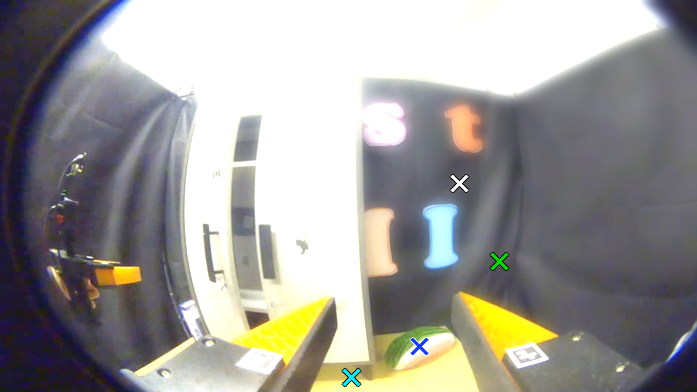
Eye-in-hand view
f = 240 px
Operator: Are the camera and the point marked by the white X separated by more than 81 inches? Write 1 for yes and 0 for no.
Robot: 0
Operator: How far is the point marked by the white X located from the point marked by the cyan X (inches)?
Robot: The distance of the point marked by the white X from the point marked by the cyan X is about 38.8 inches.
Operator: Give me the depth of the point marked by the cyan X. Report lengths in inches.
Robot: Along the camera's viewing axis, the point marked by the cyan X is 23.8 inches out.
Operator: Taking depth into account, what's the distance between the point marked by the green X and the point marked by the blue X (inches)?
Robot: The vector from the point marked by the green X to the point marked by the blue X has a length of 23.5 inches.
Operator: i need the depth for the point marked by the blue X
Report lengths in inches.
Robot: The estimated depth of the point marked by the blue X from the camera is 25.4 inches.
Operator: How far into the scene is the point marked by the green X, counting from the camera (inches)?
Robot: The distance from the camera to the point marked by the green X is 35.6 inches.
